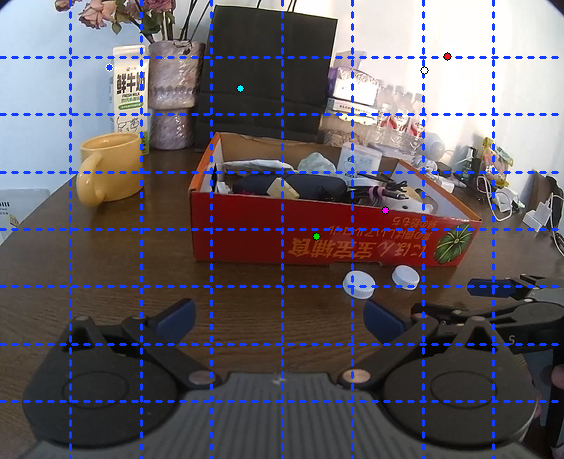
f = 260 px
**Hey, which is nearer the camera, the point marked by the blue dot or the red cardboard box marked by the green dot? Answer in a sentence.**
Between the point marked by the blue dot and the red cardboard box marked by the green dot, the one closer to the camera is the red cardboard box marked by the green dot.

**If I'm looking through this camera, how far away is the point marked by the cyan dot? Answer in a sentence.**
The point marked by the cyan dot appears at a camera distance of 47.2 cm.

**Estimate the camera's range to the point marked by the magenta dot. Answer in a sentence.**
The point marked by the magenta dot lies at roughly 22.7 cm from the camera.

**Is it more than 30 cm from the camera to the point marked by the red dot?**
yes

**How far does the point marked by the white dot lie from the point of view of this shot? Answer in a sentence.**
The range from the camera to the point marked by the white dot is 55.8 cm.

